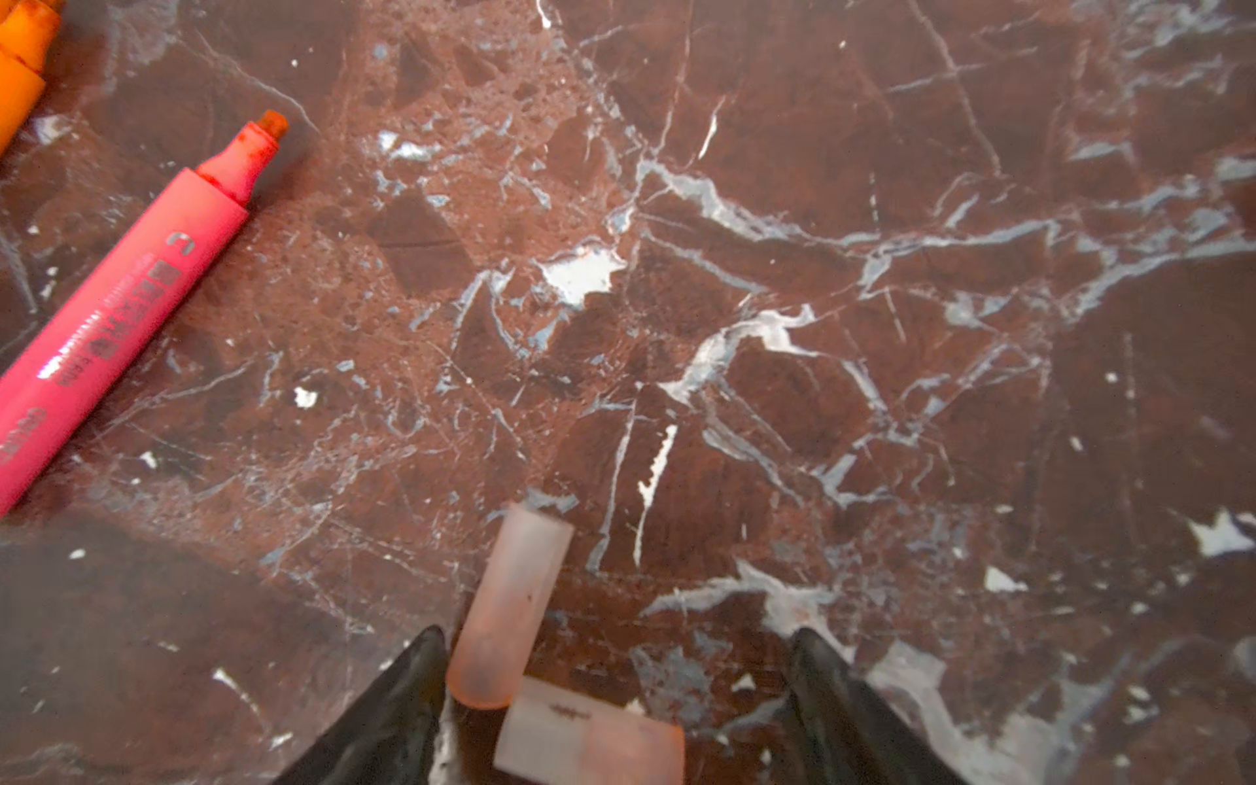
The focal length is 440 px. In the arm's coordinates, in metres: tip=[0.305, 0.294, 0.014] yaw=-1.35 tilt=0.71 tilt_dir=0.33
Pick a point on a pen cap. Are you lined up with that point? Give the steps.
Pen cap: pixel (512, 598)
Spot straight below the gripper: (608, 641)
Gap right in the image: about -0.019 m
Gap up in the image: about 0.010 m
Image right, in the arm's axes = (cos(yaw), sin(yaw)) = (cos(-1.35), sin(-1.35)) = (0.219, -0.976)
Image up, in the arm's axes = (-sin(yaw), cos(yaw)) = (0.976, 0.219)
Move = gap right * image right + gap up * image up = -0.019 * (0.219, -0.976) + 0.010 * (0.976, 0.219) = (0.006, 0.021) m
Target = tip + move = (0.305, 0.294) + (0.006, 0.021) = (0.311, 0.315) m
Distance to move = sqrt(0.006^2 + 0.021^2) = 0.022 m
Lined up (within 0.02 m)? 0.022 >= 0.02, so no
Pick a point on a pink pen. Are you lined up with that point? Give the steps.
Pink pen: pixel (93, 355)
Spot straight below the gripper: (608, 641)
Gap right in the image: about -0.126 m
Gap up in the image: about 0.063 m
Image right, in the arm's axes = (cos(yaw), sin(yaw)) = (cos(-1.35), sin(-1.35)) = (0.219, -0.976)
Image up, in the arm's axes = (-sin(yaw), cos(yaw)) = (0.976, 0.219)
Move = gap right * image right + gap up * image up = -0.126 * (0.219, -0.976) + 0.063 * (0.976, 0.219) = (0.034, 0.137) m
Target = tip + move = (0.305, 0.294) + (0.034, 0.137) = (0.339, 0.431) m
Distance to move = sqrt(0.034^2 + 0.137^2) = 0.141 m
Lined up (within 0.02 m)? 0.141 >= 0.02, so no
